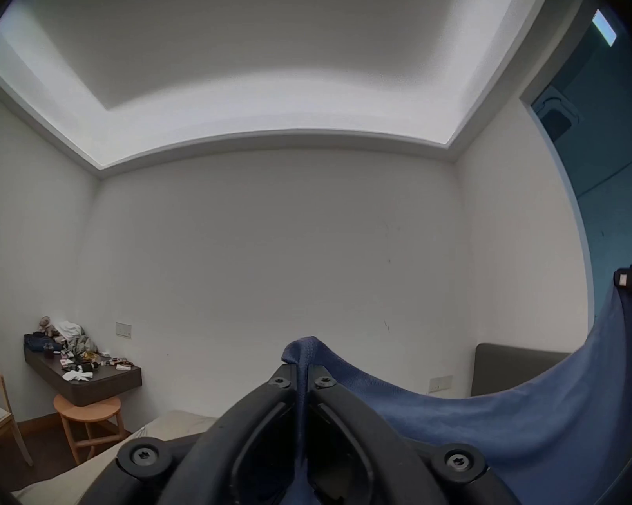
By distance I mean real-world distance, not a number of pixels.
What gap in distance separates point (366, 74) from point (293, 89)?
0.520m

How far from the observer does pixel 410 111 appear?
56.73 inches

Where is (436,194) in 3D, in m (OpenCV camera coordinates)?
(0.857, -0.421, 1.421)

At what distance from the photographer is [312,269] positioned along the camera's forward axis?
1.276 meters

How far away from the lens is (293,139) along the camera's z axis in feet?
4.601

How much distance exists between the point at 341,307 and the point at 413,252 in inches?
22.26

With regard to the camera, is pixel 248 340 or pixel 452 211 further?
pixel 452 211

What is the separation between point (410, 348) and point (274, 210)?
119.1 centimetres

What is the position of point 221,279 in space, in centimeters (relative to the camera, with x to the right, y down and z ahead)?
(-56.2, 15.9, 124.9)

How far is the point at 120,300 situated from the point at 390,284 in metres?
1.886

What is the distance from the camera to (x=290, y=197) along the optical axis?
4.555 ft

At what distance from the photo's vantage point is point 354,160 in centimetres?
147.0

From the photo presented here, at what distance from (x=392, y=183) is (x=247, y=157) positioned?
1.032 meters

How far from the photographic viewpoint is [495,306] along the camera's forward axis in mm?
1061

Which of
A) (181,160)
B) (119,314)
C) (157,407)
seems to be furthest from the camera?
(181,160)

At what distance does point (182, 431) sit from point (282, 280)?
1.077 meters

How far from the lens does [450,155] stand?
142.3cm

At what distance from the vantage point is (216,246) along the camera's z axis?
1302 millimetres

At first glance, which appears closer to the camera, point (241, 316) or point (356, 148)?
point (241, 316)

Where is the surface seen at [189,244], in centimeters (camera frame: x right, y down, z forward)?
(-81.9, -6.3, 130.2)

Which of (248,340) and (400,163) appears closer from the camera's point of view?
(248,340)

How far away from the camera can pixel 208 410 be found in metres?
1.039

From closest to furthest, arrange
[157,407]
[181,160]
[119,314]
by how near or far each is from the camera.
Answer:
[157,407], [119,314], [181,160]
